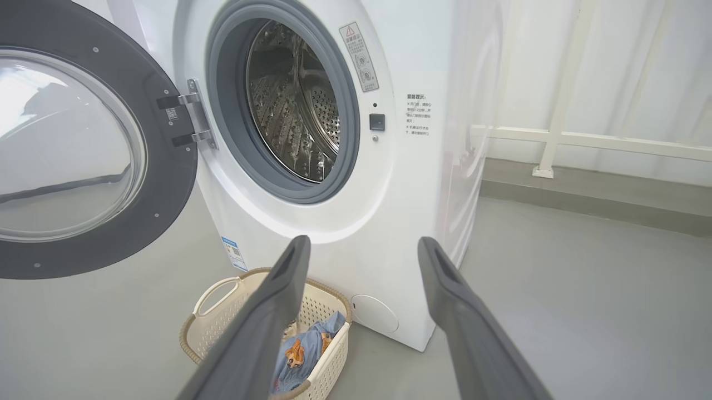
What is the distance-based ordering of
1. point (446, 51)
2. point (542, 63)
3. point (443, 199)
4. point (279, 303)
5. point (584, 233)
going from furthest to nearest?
point (542, 63)
point (584, 233)
point (443, 199)
point (446, 51)
point (279, 303)

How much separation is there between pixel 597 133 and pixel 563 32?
1.259 feet

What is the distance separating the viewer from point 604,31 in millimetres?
854

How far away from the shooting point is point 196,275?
0.853 m

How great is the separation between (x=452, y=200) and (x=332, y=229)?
8.74 inches

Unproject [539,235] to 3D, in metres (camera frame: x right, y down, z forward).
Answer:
(0.601, 0.046, 0.888)

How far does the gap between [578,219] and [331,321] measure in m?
0.965

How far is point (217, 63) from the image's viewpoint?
47.7cm

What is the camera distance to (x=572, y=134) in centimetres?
101.1

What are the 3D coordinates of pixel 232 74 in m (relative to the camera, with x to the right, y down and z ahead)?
(-0.239, -0.287, 0.526)

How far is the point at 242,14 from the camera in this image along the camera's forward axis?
40.3cm

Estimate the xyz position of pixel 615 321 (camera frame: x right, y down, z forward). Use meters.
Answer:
(0.592, 0.229, 0.599)

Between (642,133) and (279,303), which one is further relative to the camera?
(642,133)

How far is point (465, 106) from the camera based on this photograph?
1.208ft

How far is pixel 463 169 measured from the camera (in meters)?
0.470

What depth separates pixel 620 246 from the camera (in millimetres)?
809

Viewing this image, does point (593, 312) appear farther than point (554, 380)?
Yes

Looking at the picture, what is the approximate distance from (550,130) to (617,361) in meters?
0.846

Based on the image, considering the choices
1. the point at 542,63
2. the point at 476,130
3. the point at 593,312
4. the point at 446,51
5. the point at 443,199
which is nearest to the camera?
the point at 446,51

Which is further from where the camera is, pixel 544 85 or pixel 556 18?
pixel 544 85

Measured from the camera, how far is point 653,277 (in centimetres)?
69.6

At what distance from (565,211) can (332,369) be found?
1.011m

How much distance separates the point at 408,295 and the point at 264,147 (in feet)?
1.464
